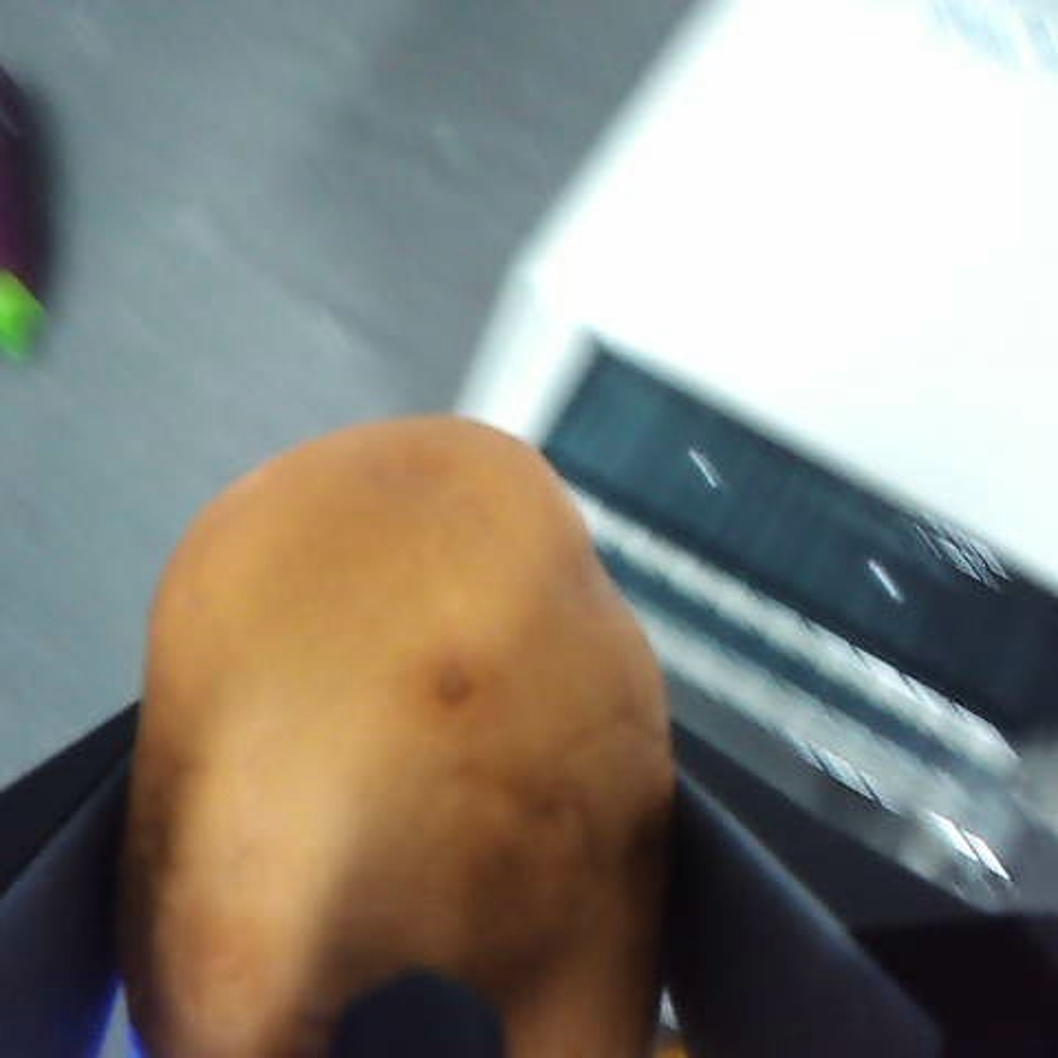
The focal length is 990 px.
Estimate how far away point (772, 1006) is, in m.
0.091
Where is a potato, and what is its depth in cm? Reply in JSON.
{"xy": [400, 739], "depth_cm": 8.1}
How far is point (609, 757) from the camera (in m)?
0.092
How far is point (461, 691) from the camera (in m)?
0.084
